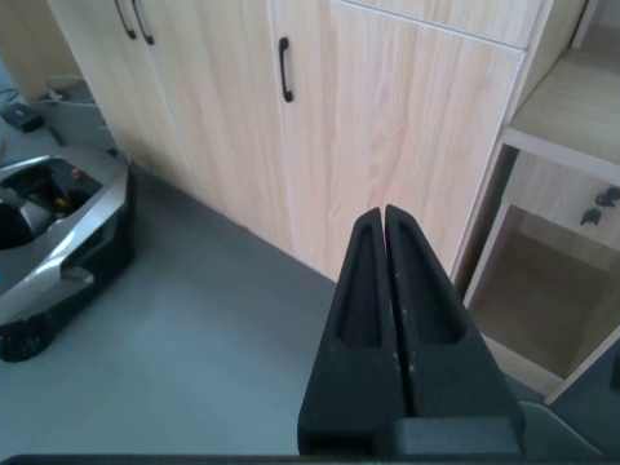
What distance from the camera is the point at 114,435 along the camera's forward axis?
2.682ft

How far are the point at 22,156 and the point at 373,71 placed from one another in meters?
1.116

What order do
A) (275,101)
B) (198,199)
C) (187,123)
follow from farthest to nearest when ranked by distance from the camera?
(198,199) > (187,123) > (275,101)

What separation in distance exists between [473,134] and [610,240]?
0.242 m

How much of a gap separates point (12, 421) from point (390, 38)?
962mm

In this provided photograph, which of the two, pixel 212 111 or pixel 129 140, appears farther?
pixel 129 140

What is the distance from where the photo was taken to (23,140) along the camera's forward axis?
1309 mm

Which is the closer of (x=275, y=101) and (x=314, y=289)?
(x=275, y=101)

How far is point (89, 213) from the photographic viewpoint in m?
0.927

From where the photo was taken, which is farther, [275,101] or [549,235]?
[549,235]

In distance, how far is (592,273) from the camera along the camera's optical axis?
3.095 feet

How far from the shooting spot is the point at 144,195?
1.211 metres

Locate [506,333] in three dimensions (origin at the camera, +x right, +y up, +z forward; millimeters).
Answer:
(419, -216, 875)

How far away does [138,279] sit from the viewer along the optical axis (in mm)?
1037

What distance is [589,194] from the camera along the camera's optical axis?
54.1 centimetres

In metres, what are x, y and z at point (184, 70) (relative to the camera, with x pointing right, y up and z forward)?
(-0.246, 0.317, 0.855)

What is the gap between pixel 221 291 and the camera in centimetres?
100.7

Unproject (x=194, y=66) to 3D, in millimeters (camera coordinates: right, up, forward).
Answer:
(-220, 316, 832)

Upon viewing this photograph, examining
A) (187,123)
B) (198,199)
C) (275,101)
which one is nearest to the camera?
(275,101)

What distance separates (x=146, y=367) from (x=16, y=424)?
0.244m

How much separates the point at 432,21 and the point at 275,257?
26.37 inches

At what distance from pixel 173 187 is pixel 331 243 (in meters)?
0.546

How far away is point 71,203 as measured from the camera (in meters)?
0.997
